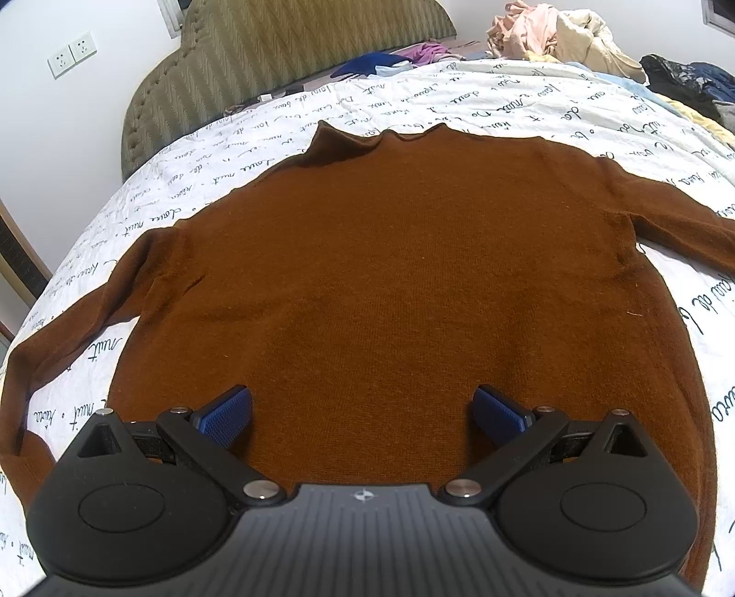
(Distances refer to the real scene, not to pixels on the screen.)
How far is pixel [355, 145] from pixel [234, 326]? Tell me briefly.
I'd say 0.250 m.
Can you tell how far pixel [458, 68] is from the camera? Tell me briefly.
0.598 m.
dist pixel [312, 586] to pixel [213, 197]? Tell me briefly.
It comes to 0.437 m.
Along the viewing direction, how far away is pixel [213, 197]? Tell me briefly.
Approximately 0.392 m.
I want to know how far pixel [458, 68] is from pixel [462, 194]. Tell me briefly.
approx 0.544 m
What's the camera's distance to pixel [462, 194]? Tell me briefly.
The depth is 0.273 m.
What's the depth to pixel [312, 586]? Tell me briefly.
About 0.035 m.
